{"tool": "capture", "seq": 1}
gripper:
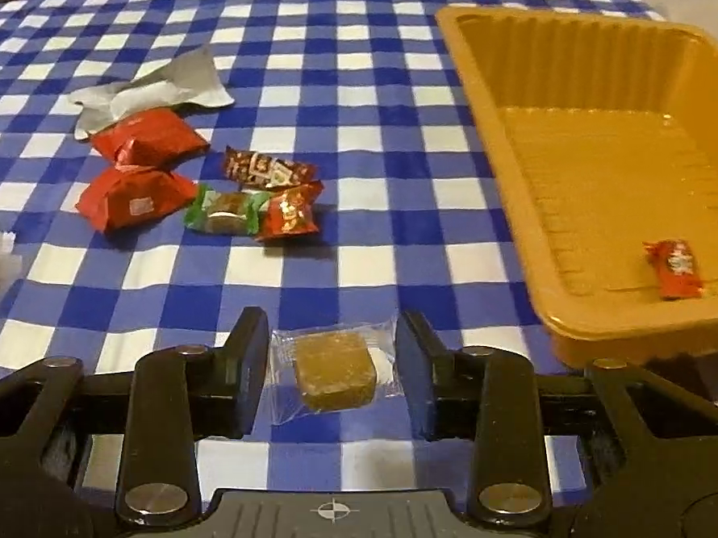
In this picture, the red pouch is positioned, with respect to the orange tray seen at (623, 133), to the left.
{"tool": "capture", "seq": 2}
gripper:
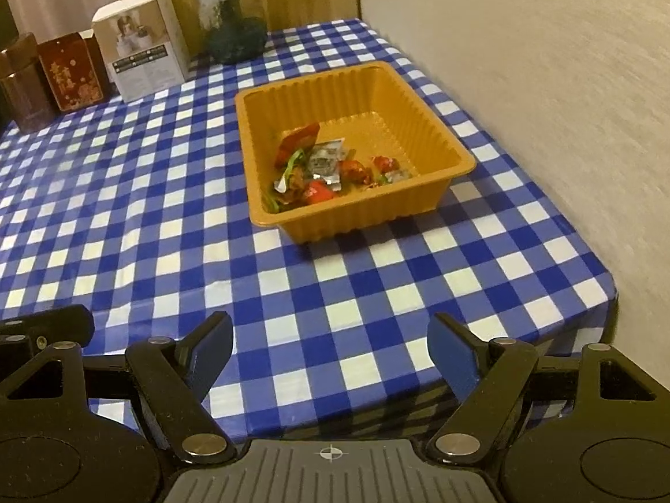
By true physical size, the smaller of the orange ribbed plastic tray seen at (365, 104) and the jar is the jar.
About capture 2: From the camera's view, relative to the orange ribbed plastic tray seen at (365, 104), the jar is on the left.
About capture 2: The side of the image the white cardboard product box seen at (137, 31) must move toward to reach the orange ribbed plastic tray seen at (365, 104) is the right.
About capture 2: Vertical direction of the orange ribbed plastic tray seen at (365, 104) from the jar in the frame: down
